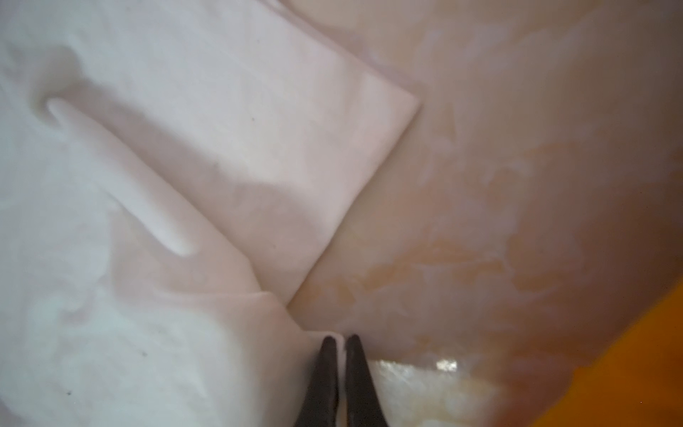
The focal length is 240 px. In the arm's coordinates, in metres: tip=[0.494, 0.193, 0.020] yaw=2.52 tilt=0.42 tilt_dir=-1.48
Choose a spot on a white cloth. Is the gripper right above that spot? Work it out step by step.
White cloth: pixel (257, 116)
Going straight down, the gripper lands at: (338, 345)
Error right in the image ~ -0.028 m
Error up in the image ~ 0.083 m
Image right, in the arm's axes = (cos(yaw), sin(yaw)) = (cos(2.52), sin(2.52)) = (-0.813, 0.582)
Image up, in the arm's axes = (-sin(yaw), cos(yaw)) = (-0.582, -0.813)
Move = error right * image right + error up * image up = -0.028 * (-0.813, 0.582) + 0.083 * (-0.582, -0.813) = (-0.026, -0.084) m
Target = tip + move = (0.494, 0.193) + (-0.026, -0.084) = (0.468, 0.109) m
Distance to move = sqrt((-0.026)**2 + (-0.084)**2) = 0.088 m
Lined up (within 0.02 m)? 0.088 >= 0.02, so no
